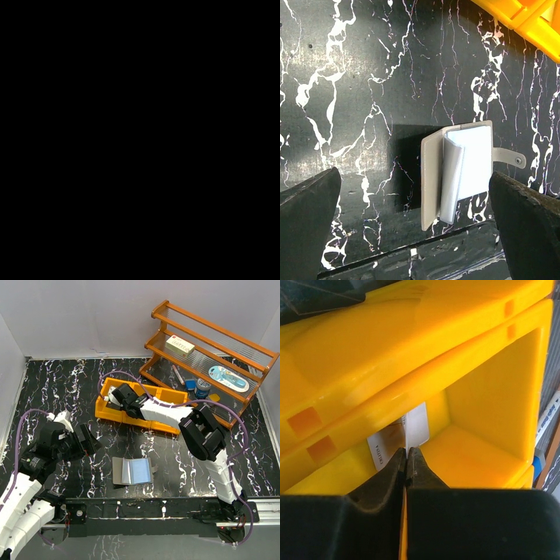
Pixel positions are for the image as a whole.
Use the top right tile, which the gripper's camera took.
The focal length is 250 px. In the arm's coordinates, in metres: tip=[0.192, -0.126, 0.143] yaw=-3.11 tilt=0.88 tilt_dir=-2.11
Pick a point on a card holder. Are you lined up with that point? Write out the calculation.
Card holder: at (460, 171)
Going straight down, the gripper lands at: (344, 141)
Gap right in the image ≈ 0.104 m
Gap up in the image ≈ -0.033 m
Image right, in the arm's axes = (cos(yaw), sin(yaw)) = (cos(-3.11), sin(-3.11)) = (-1.000, -0.032)
Image up, in the arm's axes = (-sin(yaw), cos(yaw)) = (0.032, -1.000)
Move = gap right × image right + gap up × image up = 0.104 × (-1.000, -0.032) + (-0.033) × (0.032, -1.000) = (-0.105, 0.030) m
Target = tip + move = (0.192, -0.126) + (-0.105, 0.030) = (0.087, -0.096) m
Distance to move = √((-0.105)² + 0.030²) = 0.109 m
Lined up (within 0.02 m)? 0.109 ≥ 0.02, so no
